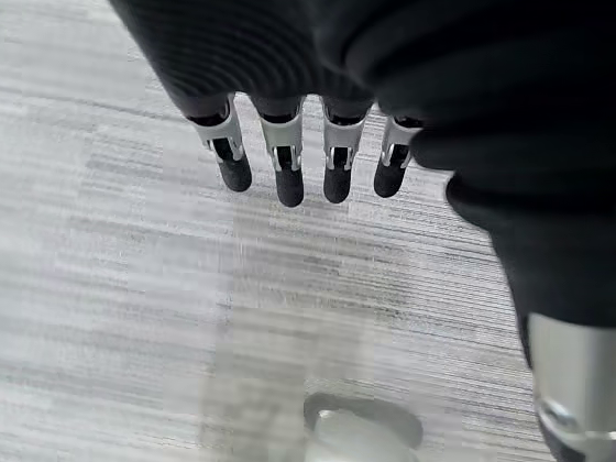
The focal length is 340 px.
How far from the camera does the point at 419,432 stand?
1.437 ft

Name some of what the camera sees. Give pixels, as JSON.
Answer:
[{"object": "floor", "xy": [84, 286]}]

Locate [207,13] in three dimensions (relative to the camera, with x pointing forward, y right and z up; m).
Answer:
(0.067, -0.019, 0.041)

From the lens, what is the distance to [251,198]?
508 millimetres

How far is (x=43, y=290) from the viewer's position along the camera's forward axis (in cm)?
47.4

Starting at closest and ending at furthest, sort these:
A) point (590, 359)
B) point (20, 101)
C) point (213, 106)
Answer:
point (590, 359)
point (213, 106)
point (20, 101)

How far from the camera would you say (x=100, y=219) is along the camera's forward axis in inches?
19.55

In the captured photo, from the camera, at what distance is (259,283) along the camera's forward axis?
1.577 feet

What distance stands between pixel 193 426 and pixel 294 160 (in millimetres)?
419

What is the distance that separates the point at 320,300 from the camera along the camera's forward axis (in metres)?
0.476

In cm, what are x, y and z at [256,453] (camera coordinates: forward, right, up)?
(43.2, -6.5, -28.3)

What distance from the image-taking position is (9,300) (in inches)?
18.50

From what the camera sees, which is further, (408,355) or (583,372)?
(408,355)

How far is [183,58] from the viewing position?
0.078 meters

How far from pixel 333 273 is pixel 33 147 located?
0.479 metres

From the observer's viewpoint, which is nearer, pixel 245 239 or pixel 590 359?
pixel 590 359

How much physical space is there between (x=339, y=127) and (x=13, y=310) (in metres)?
0.544

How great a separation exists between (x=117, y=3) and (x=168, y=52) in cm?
1.2
